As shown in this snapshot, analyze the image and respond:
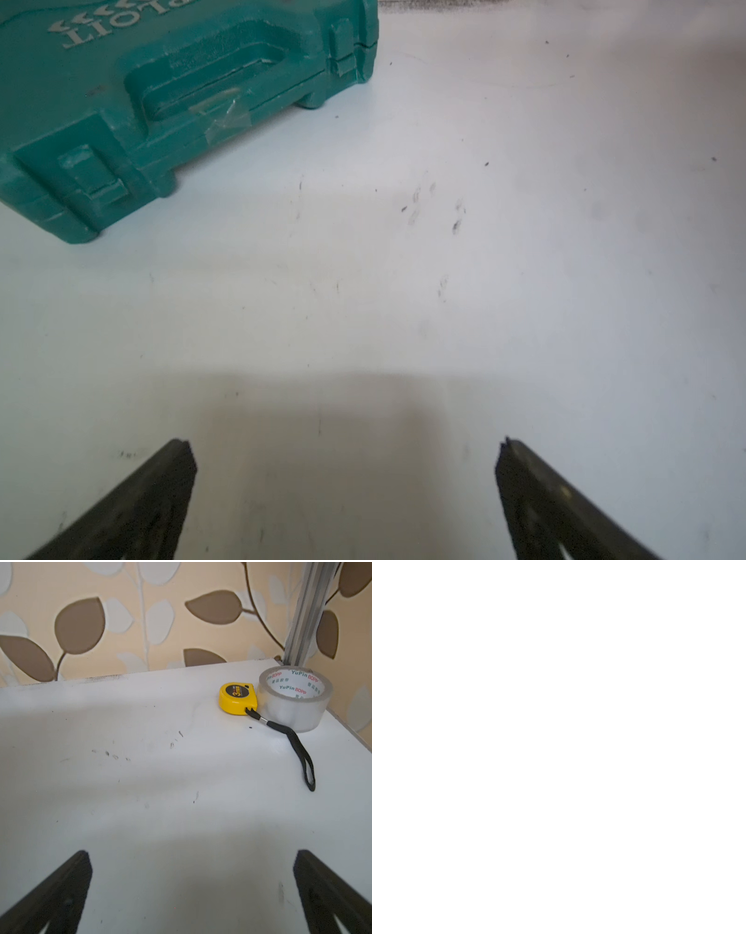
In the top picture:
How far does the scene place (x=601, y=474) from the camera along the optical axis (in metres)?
0.13

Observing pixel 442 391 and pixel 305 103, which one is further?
pixel 305 103

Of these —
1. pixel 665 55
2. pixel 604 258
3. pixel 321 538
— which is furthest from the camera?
pixel 665 55

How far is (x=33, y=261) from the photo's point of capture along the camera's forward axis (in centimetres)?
15.6

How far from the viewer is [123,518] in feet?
0.20

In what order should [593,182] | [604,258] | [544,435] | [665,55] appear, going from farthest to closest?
[665,55]
[593,182]
[604,258]
[544,435]

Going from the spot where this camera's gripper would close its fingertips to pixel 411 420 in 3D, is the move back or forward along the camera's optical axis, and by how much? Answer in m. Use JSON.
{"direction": "forward", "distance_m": 0.038}

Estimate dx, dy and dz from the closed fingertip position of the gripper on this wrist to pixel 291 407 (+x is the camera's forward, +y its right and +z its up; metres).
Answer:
(0.036, -0.027, -0.001)

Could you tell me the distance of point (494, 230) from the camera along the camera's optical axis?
0.600 feet

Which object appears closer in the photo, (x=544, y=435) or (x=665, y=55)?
(x=544, y=435)

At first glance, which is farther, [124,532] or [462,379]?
[462,379]

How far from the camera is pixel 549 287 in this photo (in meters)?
0.17

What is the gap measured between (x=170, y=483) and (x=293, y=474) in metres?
0.05

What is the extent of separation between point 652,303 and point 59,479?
0.27 metres

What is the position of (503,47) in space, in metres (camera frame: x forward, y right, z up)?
(0.286, 0.113, 0.192)

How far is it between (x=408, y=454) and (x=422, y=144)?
17.9 cm

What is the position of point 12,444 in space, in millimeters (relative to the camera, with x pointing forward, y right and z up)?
(116, -149, -64)

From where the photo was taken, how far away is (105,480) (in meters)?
0.11

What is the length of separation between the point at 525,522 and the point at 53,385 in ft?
0.62

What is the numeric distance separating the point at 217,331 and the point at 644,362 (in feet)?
0.64

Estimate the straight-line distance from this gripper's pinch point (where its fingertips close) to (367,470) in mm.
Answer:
34

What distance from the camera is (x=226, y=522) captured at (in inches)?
4.37

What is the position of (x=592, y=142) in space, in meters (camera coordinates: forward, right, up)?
(0.225, 0.147, 0.087)

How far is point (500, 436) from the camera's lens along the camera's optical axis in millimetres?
132

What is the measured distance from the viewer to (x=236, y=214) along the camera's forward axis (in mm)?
179

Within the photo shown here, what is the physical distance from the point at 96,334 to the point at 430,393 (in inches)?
6.28

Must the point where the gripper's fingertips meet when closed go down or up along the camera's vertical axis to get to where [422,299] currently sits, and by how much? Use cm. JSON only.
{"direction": "up", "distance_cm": 4.1}
